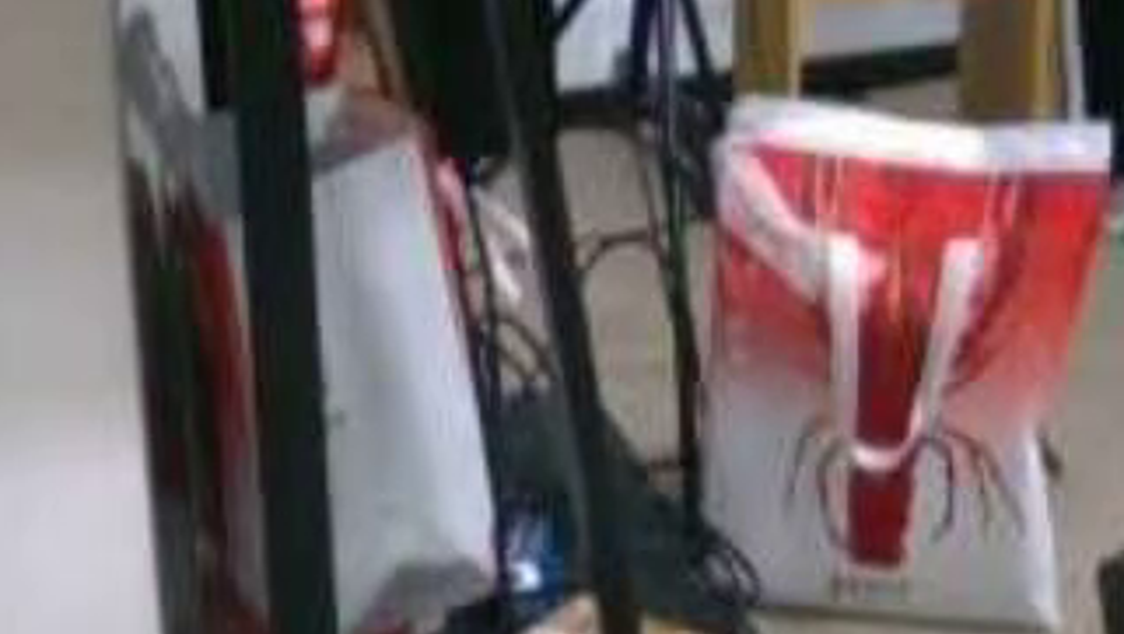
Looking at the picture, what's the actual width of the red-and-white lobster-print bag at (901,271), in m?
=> 0.265m
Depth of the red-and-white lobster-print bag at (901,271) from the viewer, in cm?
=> 134.0cm
